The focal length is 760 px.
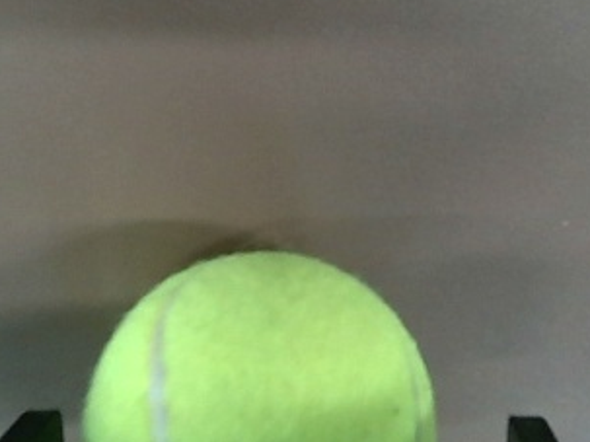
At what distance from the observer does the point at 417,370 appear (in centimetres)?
14.3

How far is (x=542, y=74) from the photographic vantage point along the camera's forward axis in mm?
162

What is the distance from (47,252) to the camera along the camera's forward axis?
0.159 meters

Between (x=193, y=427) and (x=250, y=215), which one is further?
(x=250, y=215)

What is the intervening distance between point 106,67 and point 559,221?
0.114 metres

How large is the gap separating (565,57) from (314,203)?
0.212ft

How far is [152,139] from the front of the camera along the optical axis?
0.151 meters

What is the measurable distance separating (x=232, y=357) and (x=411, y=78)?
69 millimetres

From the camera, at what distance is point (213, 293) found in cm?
13.6

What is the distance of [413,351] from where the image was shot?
0.145 m

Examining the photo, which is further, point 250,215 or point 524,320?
point 524,320

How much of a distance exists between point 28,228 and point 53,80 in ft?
0.105

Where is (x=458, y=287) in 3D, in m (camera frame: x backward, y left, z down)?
(-0.188, -0.041, 0.016)

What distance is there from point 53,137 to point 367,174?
0.065 m

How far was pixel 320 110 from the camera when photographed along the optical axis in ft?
0.510

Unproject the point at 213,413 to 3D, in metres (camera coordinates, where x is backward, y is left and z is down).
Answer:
(-0.127, 0.013, 0.031)

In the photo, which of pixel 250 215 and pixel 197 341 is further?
pixel 250 215

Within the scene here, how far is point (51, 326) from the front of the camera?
0.550 ft

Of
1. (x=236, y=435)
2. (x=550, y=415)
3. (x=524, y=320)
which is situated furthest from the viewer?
(x=550, y=415)

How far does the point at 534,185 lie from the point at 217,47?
3.28 inches

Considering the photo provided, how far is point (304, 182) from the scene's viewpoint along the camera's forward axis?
0.163m

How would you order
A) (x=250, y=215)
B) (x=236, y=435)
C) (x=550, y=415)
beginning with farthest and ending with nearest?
(x=550, y=415) > (x=250, y=215) > (x=236, y=435)

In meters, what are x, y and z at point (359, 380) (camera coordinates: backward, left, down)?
(-0.132, -0.011, 0.027)
